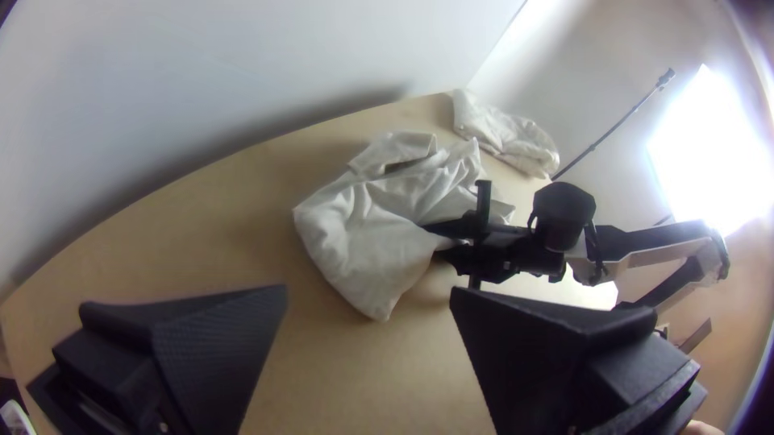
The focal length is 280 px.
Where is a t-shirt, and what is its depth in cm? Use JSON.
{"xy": [372, 225], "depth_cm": 35.6}
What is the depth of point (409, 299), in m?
0.357
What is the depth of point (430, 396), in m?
0.302
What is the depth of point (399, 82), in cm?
68.8
